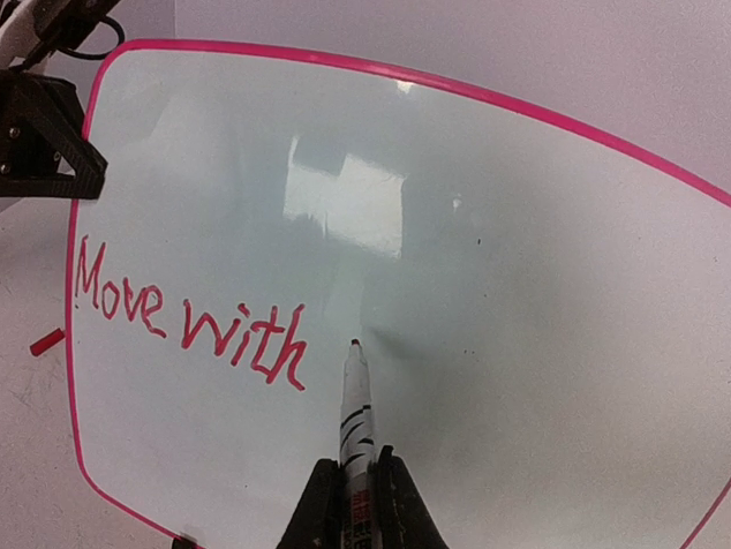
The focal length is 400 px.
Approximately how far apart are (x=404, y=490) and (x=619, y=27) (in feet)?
1.750

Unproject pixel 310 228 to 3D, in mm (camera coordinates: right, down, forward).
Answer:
(-24, -20, 175)

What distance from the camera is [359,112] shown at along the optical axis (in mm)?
161

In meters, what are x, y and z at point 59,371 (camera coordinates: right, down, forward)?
(-0.311, 0.099, 0.315)

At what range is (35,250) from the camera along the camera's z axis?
1.423 ft

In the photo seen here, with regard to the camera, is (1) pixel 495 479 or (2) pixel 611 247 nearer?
(2) pixel 611 247

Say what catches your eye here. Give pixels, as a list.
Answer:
- white marker (356,396)

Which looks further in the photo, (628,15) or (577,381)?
(628,15)

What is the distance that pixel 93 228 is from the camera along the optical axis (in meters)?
0.191

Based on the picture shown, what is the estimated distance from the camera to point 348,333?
0.182 m

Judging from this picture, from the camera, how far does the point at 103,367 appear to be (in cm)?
20.6

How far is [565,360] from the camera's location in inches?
6.71

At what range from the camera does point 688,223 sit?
14.7 centimetres

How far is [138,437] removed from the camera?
21.1cm

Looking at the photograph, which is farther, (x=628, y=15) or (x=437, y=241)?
(x=628, y=15)

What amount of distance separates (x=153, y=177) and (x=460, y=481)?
227mm

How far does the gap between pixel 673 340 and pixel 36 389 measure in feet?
1.681

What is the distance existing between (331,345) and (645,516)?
237 mm
